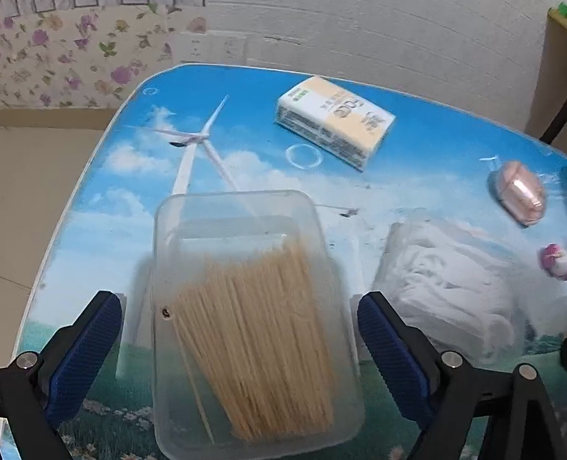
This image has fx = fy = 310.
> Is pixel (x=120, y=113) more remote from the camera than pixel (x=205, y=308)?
yes
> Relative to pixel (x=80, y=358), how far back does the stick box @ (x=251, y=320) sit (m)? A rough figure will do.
0.04 metres
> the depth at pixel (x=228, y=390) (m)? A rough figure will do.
0.09 metres
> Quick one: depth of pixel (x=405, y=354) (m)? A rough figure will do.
0.08 metres
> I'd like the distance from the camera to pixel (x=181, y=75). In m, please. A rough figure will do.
0.21 metres
